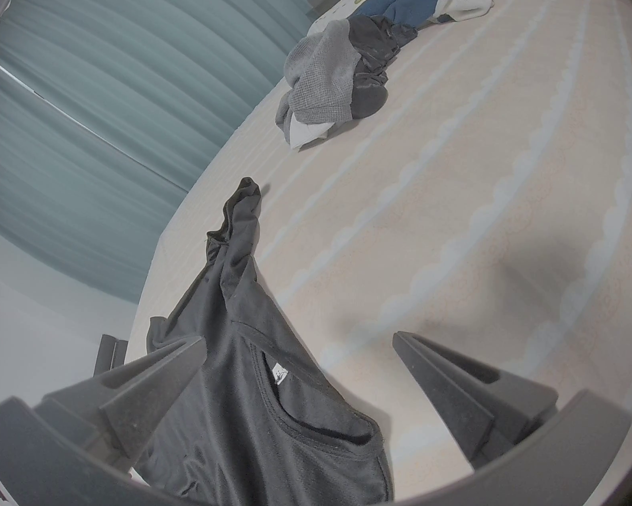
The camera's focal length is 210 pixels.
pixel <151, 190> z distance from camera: 1217 mm.
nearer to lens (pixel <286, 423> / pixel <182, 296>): Pixel <286, 423>.
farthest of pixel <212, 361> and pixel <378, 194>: Pixel <212, 361>.
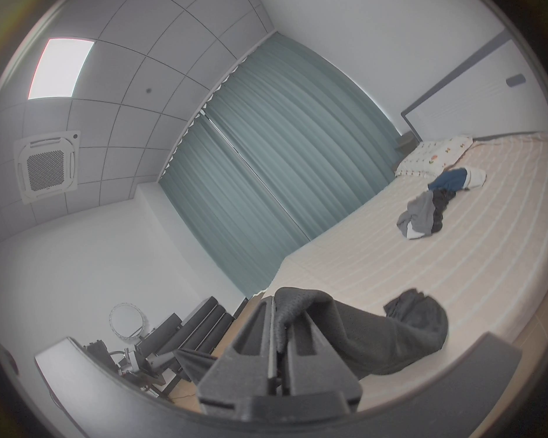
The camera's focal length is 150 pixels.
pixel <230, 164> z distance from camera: 2009 mm.
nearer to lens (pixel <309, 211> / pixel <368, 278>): Pixel <368, 278>.
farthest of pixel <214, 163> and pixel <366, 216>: Pixel <214, 163>.
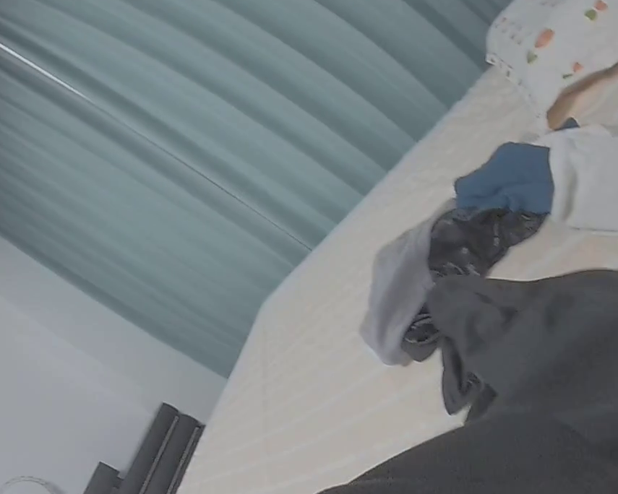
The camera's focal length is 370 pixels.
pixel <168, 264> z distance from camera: 2406 mm.
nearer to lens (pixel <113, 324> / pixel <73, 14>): Pixel <73, 14>.
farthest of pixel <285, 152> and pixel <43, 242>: Pixel <43, 242>.
